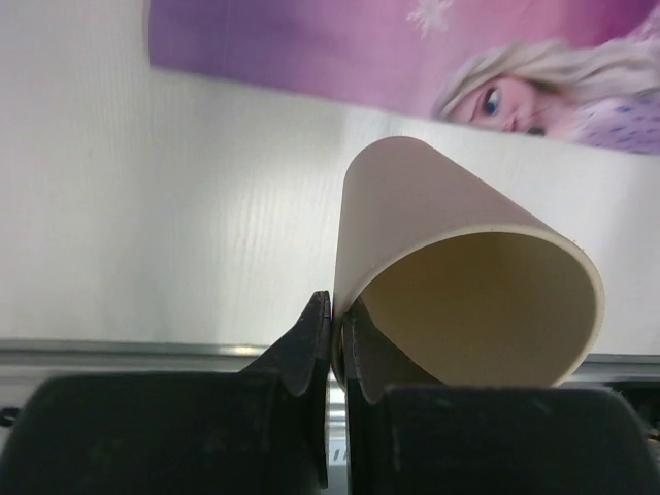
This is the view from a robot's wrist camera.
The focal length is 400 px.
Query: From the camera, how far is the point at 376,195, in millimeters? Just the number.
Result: 153
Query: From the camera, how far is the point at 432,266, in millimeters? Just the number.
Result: 204
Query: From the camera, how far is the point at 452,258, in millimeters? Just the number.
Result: 201
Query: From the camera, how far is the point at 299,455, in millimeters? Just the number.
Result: 55
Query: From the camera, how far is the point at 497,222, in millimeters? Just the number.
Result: 105
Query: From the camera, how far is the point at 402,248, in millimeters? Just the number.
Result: 106
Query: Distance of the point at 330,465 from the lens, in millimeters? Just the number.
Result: 444
